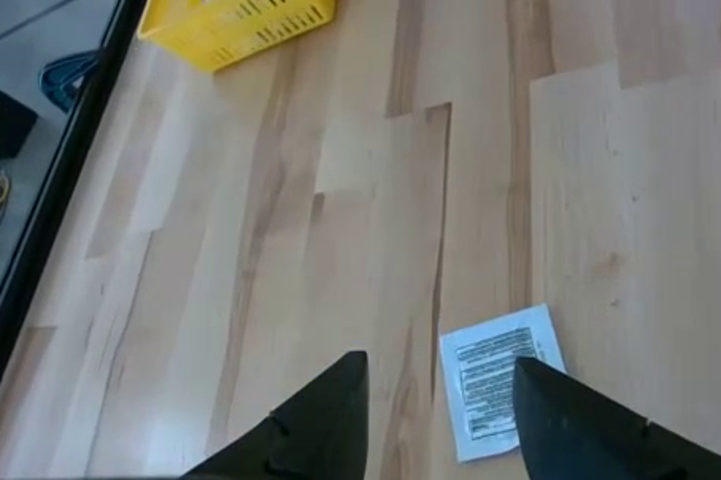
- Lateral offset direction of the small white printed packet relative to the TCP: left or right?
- Right.
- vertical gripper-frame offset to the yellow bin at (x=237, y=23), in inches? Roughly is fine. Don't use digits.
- Four inches up.
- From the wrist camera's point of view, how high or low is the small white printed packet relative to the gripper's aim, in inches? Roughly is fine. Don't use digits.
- Two inches down.
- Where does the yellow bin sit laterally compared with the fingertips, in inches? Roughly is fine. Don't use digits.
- Five inches left.
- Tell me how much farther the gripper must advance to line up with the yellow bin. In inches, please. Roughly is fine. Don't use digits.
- Twelve inches.
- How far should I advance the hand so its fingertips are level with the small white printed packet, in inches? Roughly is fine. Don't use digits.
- Four inches.
